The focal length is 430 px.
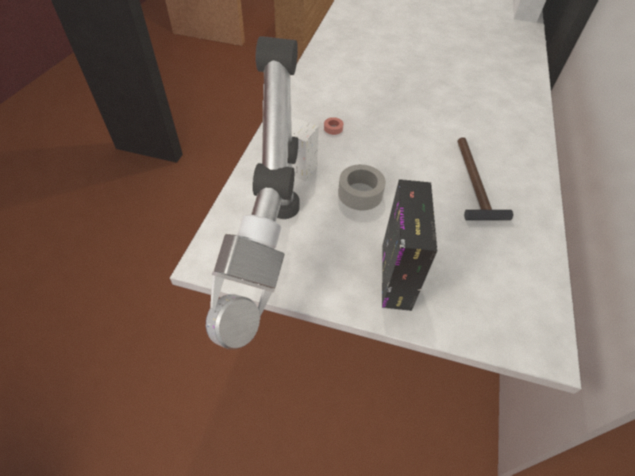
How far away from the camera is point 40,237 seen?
5.982 feet

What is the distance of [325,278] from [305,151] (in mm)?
315

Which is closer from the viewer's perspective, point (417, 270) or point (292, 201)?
point (417, 270)

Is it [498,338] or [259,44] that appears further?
[498,338]

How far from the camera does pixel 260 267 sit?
69.4cm

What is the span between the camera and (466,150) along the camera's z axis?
1.162m

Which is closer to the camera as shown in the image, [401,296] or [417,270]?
[417,270]

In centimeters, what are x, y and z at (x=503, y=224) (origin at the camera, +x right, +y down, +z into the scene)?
(45.2, -3.4, 103.5)

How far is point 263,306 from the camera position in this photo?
2.385ft

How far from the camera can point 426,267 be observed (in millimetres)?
755

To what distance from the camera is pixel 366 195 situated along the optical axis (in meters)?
1.013

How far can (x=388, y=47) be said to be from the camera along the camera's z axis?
1.537m

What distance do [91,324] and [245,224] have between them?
1203mm

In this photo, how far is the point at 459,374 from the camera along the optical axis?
1511mm

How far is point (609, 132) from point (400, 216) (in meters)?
0.772

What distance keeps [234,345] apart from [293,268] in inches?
11.59

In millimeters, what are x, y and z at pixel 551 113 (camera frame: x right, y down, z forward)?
(724, -385, 1321)
